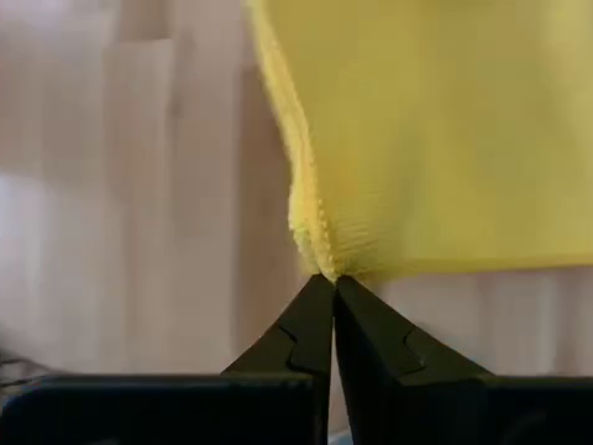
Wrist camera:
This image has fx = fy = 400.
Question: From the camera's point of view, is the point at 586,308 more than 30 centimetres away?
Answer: No.

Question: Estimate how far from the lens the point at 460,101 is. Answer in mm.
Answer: Looks like 203 millimetres.

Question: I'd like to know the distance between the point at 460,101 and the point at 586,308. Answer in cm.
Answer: They're about 12.6 centimetres apart.

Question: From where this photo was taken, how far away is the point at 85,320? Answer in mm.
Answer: The camera is 258 millimetres from the point at 85,320.

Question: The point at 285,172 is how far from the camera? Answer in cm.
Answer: It's 23.6 centimetres away.

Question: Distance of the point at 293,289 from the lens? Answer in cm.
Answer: The point at 293,289 sits about 23.3 centimetres away.

